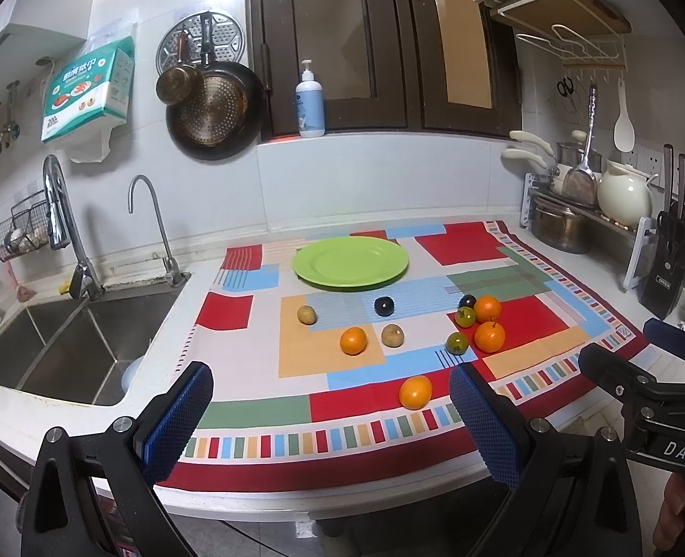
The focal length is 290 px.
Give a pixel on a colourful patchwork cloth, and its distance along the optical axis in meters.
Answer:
[536,325], 0.351 meters

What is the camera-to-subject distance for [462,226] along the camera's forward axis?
0.683 metres

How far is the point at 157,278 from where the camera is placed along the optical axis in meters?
0.577

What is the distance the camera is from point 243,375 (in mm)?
312

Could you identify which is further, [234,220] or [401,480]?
[234,220]

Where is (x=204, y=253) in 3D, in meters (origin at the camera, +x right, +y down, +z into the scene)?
(-0.330, -0.060, 0.631)

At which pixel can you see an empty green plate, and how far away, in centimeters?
[349,262], 55.8 centimeters

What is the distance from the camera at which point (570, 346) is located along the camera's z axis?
0.989ft

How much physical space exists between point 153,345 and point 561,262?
82.4 centimetres

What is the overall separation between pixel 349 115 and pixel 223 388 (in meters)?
0.631

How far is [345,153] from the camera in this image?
1.953ft

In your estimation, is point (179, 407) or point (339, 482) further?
point (339, 482)

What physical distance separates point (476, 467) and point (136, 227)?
0.803m

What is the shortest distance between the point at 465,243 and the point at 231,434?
0.601m

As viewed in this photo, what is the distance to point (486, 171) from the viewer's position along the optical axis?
0.659 m

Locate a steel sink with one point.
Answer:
(73, 339)

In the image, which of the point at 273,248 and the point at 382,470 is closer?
the point at 382,470

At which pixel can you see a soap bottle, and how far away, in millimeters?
[310, 105], 537 millimeters

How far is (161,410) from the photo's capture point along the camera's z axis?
0.068 m

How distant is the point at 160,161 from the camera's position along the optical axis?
0.522m

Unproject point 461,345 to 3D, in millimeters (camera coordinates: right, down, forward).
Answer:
(142, 79, 314)
